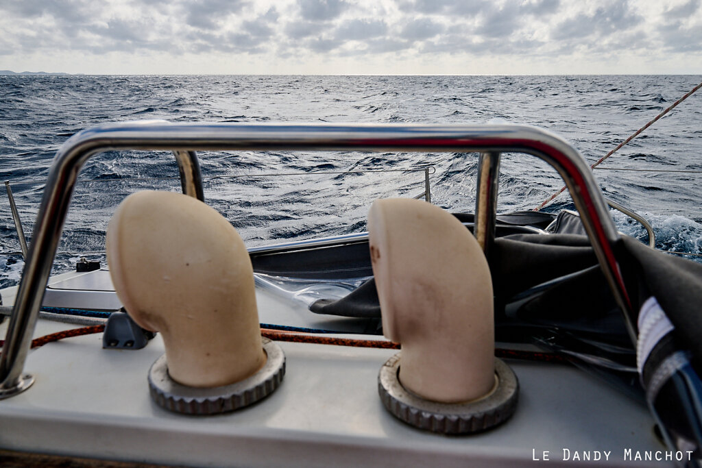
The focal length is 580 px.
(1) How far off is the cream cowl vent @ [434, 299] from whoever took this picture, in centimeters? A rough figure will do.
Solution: 54 centimeters.
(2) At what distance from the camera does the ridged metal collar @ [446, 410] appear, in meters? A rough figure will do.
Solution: 0.55 meters.
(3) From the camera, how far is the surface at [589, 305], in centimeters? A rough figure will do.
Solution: 65 centimeters.
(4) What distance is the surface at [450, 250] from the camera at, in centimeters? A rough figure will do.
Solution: 54 centimeters.
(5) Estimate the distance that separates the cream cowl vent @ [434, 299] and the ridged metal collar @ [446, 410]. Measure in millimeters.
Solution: 109 millimeters.
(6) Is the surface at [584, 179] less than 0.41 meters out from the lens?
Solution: No.
